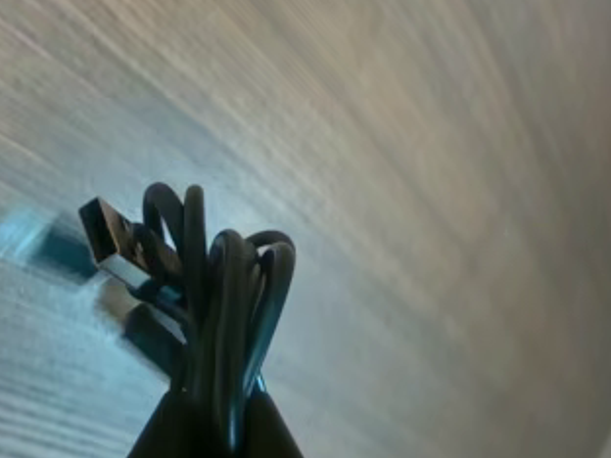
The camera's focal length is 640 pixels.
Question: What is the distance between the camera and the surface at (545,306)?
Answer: ~0.585 m.

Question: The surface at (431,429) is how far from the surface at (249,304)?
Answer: ~0.430 m.

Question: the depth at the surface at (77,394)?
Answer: ~0.243 m.

